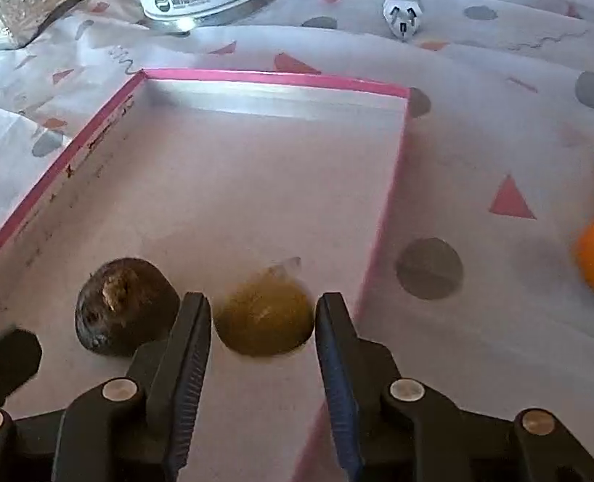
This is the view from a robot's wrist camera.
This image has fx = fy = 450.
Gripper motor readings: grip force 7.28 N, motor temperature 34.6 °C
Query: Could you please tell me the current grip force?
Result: The grip force is 7.28 N.
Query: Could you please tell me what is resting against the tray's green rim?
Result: The tray's rim is actually pink.
Query: From the camera's point of view, how much farther is the point at (560, 14) than the pink-rimmed tray near (98, 130)?
Result: 47 millimetres
Query: So how far away from us is the blurred yellow-brown fruit near (265, 311) in this picture?
Result: 112 millimetres
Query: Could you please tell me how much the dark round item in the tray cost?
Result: I'm sorry, but the photo can't show what it cost.
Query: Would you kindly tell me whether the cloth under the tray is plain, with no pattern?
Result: No, the cloth is patterned with shapes such as triangles and circles.
